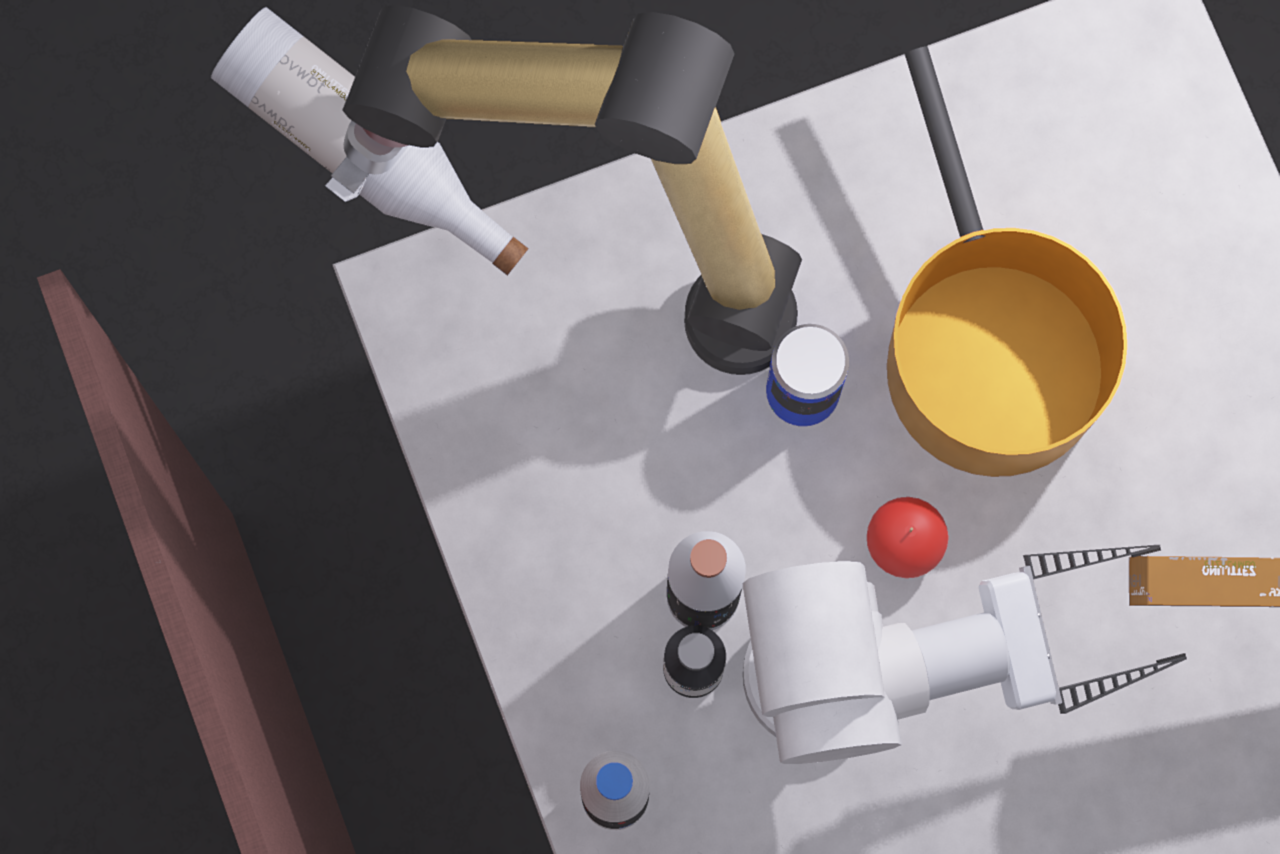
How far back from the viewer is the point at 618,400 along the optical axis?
2737mm

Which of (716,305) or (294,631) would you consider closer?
(716,305)

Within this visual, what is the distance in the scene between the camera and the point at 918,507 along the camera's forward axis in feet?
8.720

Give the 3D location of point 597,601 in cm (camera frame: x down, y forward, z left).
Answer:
(15.3, 270.0, 3.7)

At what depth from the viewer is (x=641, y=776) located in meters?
2.556

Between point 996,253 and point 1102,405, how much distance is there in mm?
171

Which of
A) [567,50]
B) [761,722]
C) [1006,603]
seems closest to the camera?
[567,50]

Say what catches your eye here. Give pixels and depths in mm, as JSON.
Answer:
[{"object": "bottle", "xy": [615, 790], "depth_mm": 2520}]

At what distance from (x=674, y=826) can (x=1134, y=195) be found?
2.308 ft

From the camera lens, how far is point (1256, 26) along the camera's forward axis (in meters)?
3.747

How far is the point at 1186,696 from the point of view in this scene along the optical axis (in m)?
2.684

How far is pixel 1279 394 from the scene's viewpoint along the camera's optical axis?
8.990 ft

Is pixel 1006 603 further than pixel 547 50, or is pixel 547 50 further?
pixel 1006 603

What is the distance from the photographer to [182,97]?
3.724 m

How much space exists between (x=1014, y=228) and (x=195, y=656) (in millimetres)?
789

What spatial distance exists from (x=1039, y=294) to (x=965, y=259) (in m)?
0.084

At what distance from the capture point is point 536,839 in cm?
354.1

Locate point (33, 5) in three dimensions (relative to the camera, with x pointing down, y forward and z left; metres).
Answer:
(-0.513, 3.747, 0.739)
